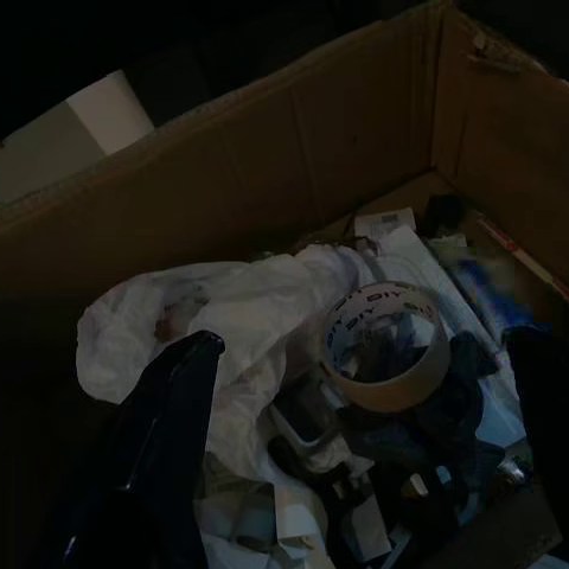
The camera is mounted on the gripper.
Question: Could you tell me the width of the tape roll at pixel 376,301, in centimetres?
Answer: 7.6

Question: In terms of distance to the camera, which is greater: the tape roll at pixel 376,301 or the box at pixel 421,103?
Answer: box

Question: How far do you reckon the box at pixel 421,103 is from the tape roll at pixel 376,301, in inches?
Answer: 7.2

